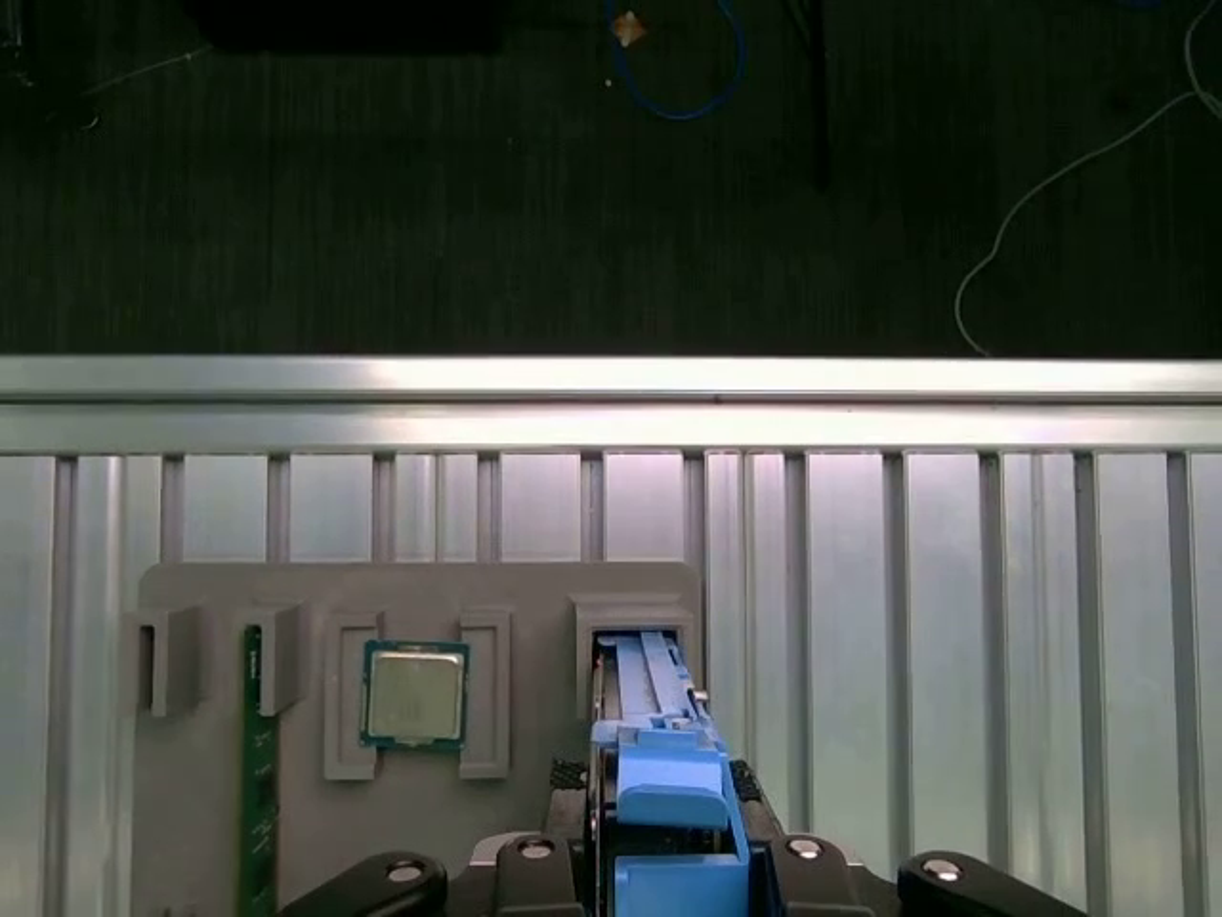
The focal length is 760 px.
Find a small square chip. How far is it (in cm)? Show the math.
Location: (415, 692)
Opposite edges: (412, 747), (416, 642)
Span in the image = sqrt((416 - 412)^2 + (747 - 642)^2) = 105 px
Actual span: about 3.7 cm
Depth = focal length * actual span / span in the image = 760 * 3.7 / 105 = 26.8 cm
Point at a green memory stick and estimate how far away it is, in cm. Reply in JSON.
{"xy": [254, 765], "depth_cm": 25.6}
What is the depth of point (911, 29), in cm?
116.1
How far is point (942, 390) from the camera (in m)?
0.299
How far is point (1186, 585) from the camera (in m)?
0.302
